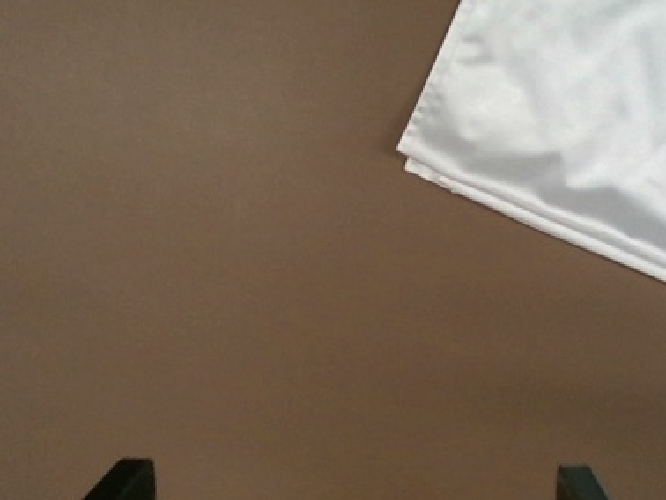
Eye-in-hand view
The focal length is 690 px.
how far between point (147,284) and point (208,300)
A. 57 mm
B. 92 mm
A.
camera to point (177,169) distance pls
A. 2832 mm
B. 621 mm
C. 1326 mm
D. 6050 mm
B.
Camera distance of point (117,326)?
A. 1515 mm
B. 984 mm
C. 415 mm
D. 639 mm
D.
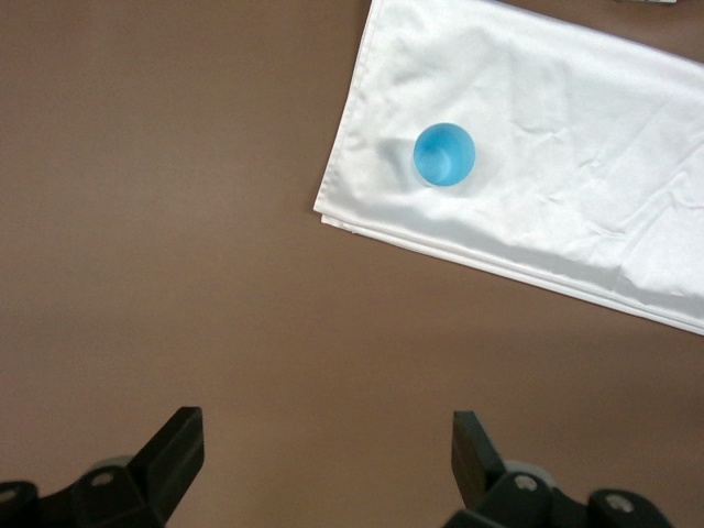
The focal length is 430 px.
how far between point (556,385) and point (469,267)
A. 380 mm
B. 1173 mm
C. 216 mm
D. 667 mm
C.
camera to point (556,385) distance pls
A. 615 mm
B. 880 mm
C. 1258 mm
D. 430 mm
A.
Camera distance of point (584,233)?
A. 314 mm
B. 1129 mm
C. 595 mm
C.
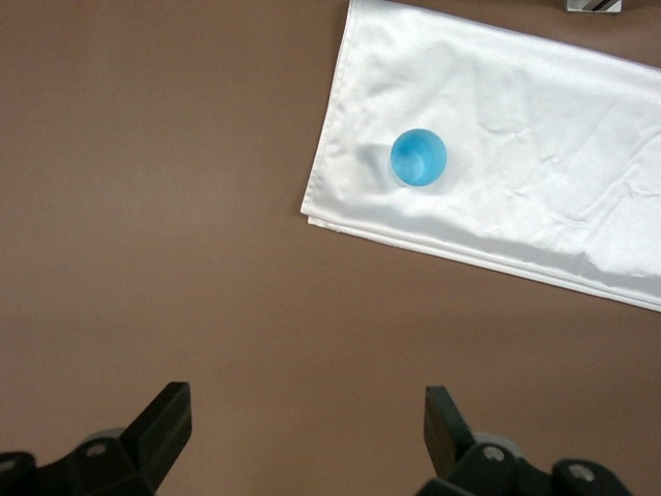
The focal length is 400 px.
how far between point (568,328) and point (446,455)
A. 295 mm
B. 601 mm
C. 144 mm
B.
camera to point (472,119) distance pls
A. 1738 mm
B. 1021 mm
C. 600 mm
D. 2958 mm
C.
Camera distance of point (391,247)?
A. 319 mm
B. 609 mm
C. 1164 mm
B.
